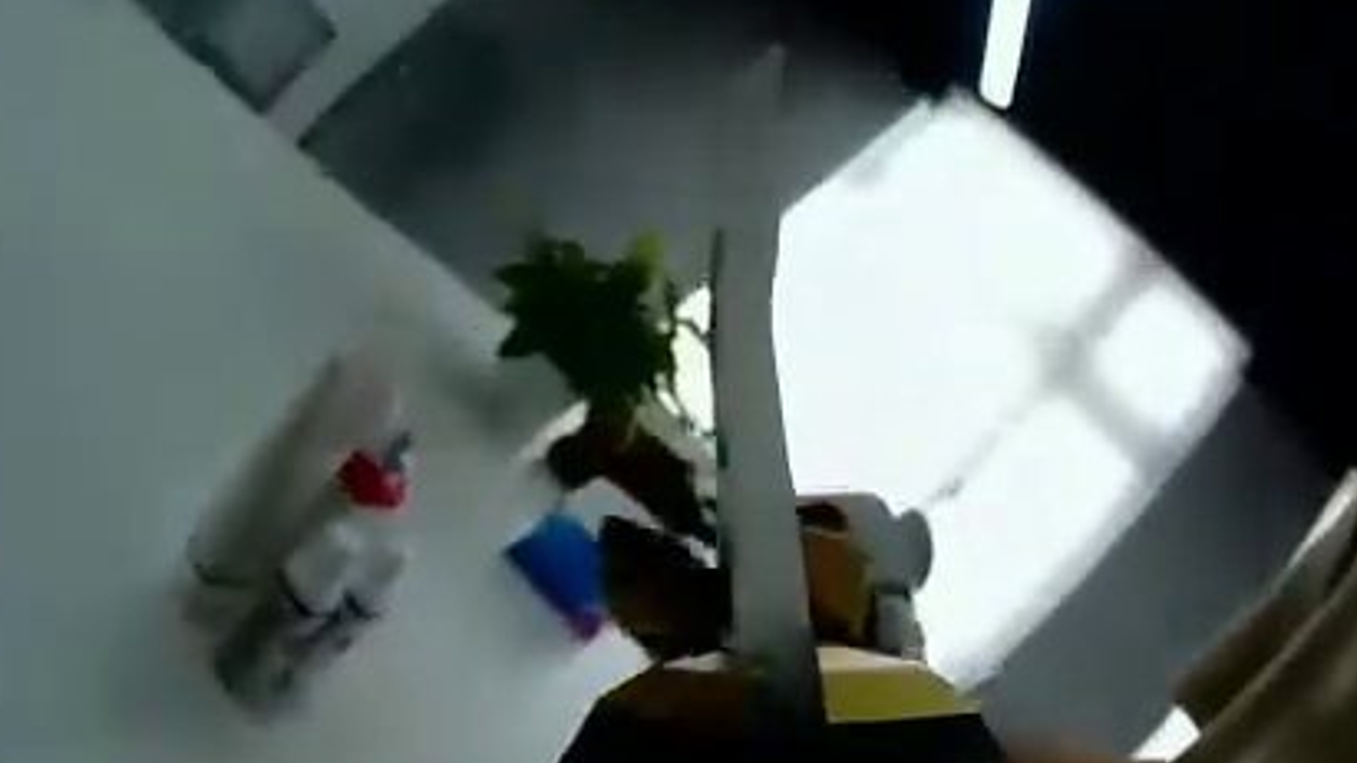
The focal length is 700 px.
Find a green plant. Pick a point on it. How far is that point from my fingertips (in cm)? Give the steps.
Where the fingertips would meet: at (744, 620), depth ≈ 12.4 cm
Green plant: at (599, 315), depth ≈ 106.5 cm
Ahead = object depth − fingertip depth = 106.5 − 12.4 = 94.1 cm
Right of the fingertips ≈ -24.4 cm
Down from the fingertips ≈ -10.5 cm
Total distance = √(ahead² + right² + down²) = √(94.1² + (-24.4)² + (-10.5)²) = 97.8 cm
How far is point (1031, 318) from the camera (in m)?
2.456
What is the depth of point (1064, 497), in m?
2.258
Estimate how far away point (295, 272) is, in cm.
69.7
